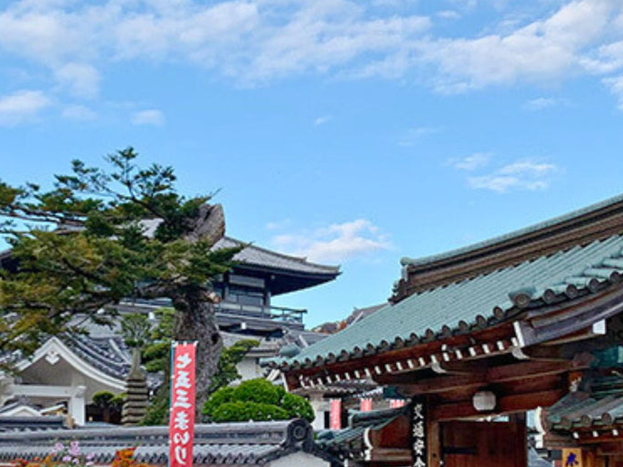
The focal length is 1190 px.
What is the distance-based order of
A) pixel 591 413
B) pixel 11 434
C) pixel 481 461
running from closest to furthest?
pixel 591 413 → pixel 481 461 → pixel 11 434

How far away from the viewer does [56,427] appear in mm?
28567

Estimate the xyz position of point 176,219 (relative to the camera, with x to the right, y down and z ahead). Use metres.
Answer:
(-3.33, -0.36, 29.24)

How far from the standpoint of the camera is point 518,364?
550 inches

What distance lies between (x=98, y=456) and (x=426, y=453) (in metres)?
7.62

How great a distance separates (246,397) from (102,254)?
177 inches

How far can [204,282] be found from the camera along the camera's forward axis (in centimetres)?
2818

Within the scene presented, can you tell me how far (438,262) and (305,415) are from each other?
12714 millimetres

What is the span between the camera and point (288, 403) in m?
27.9

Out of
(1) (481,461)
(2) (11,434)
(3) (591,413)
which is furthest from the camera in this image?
(2) (11,434)

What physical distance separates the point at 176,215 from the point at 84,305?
3293 mm

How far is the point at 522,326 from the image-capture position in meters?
12.3

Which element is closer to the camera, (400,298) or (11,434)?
(400,298)

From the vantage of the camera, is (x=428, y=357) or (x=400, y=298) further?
(x=400, y=298)

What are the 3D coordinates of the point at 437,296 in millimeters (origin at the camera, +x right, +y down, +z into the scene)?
(1784, 899, 17002)

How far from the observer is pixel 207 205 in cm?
2977

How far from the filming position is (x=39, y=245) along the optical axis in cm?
2600

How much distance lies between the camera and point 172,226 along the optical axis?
2939 cm

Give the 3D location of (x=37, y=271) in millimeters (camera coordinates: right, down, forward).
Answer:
(-6351, 883, 27320)

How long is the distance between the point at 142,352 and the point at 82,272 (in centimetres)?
1519

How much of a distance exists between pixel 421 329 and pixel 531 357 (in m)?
1.88

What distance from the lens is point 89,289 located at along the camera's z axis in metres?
27.2

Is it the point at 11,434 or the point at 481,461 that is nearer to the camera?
the point at 481,461
